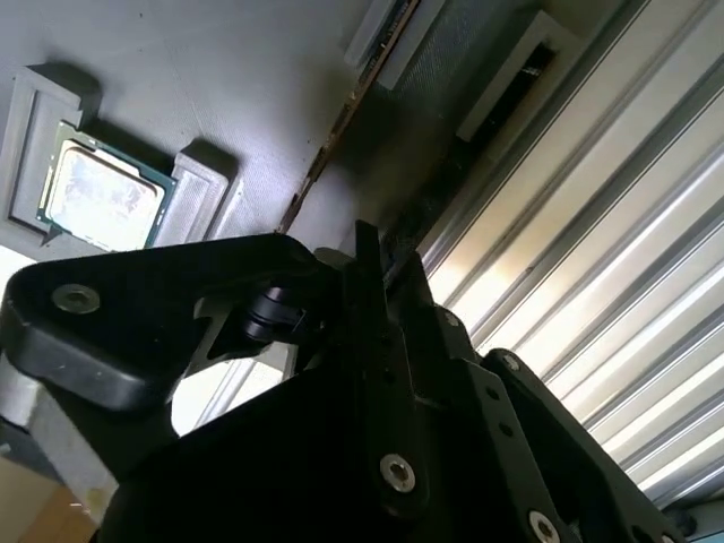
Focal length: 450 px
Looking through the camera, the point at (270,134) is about 144 mm away.
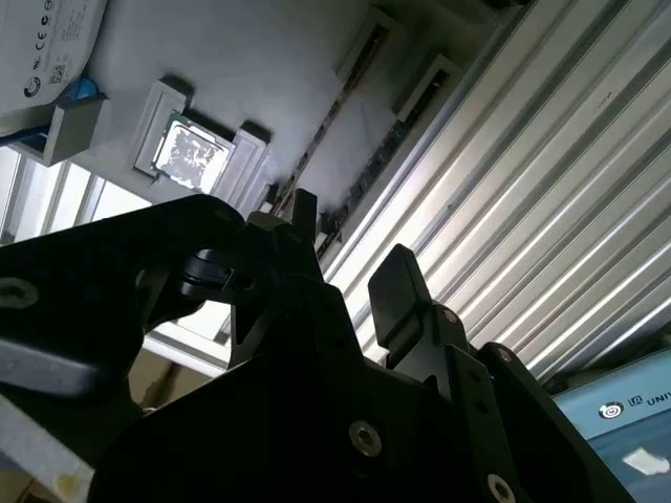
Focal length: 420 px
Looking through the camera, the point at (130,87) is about 222 mm away.
